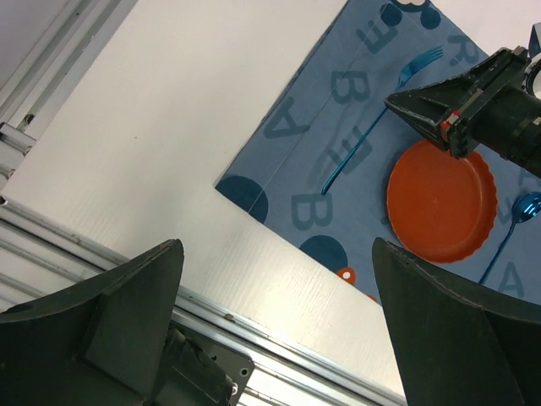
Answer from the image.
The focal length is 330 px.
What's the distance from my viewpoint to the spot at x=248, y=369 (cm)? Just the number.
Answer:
38.6
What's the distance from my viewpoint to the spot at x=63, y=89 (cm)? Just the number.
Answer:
35.8
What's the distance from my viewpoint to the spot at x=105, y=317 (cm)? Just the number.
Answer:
8.4
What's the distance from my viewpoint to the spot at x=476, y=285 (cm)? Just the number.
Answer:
8.8
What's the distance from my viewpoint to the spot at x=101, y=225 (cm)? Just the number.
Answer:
35.6
